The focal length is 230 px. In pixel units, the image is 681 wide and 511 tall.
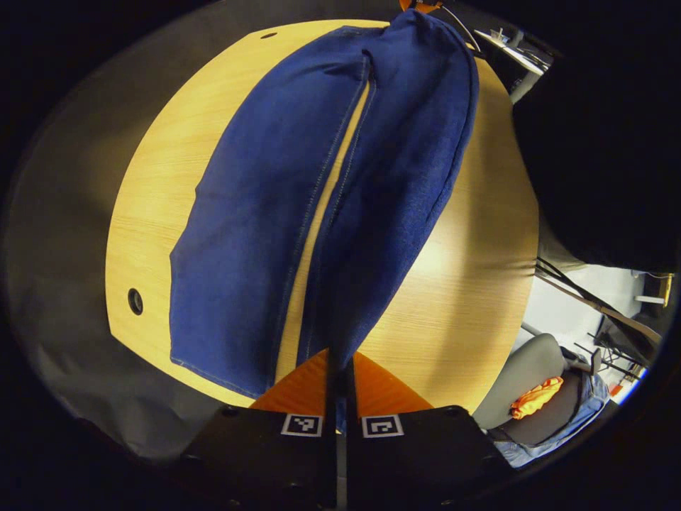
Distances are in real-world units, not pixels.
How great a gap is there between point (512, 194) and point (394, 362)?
18.9 centimetres

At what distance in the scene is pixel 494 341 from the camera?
15.2 cm

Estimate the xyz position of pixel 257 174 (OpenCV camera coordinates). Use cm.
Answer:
(-6.5, -7.3, 16.1)

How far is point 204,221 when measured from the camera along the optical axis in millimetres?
165

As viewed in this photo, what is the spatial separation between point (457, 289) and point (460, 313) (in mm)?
23

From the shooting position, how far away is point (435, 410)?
0.194 feet

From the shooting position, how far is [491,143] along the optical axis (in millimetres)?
146

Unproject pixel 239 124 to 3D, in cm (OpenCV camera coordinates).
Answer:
(-8.9, -13.3, 15.6)

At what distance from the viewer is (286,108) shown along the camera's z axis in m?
0.154

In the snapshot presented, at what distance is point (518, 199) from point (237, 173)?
238 millimetres

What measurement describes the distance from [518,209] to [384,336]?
166 mm

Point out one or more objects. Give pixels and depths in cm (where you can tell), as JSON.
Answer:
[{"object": "round wooden table", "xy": [169, 163], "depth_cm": 18.5}, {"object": "orange cloth", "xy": [536, 397]}]

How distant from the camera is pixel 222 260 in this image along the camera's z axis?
0.529 ft

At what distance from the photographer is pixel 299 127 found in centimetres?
15.7

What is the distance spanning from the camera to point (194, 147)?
0.178 metres
